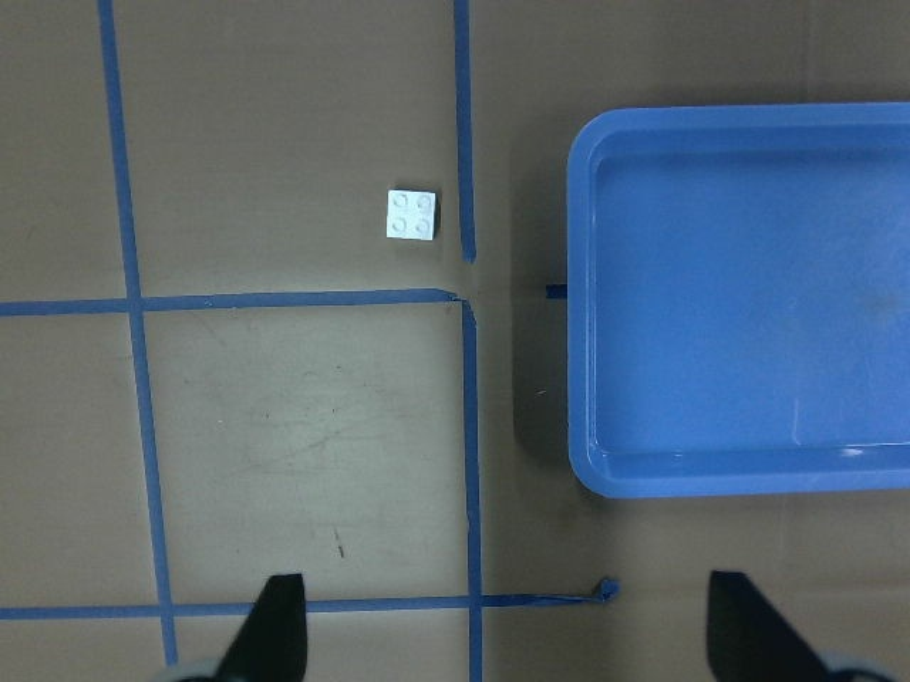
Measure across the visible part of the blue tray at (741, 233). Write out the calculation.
Physical size ≈ 26.3 cm
Edge pixels: (739, 107), (739, 492)
Size in the image = 492 − 107 = 385 px
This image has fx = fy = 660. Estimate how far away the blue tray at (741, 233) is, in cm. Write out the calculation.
Distance from the camera = focal length × physical size ÷ size in the image = 660 × 26.3 ÷ 385 = 45.1 cm
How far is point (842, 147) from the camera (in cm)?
45.9
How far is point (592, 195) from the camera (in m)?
0.464
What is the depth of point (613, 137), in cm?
43.4
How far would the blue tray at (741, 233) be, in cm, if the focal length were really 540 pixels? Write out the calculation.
Distance from the camera = focal length × physical size ÷ size in the image = 540 × 26.3 ÷ 385 = 36.9 cm
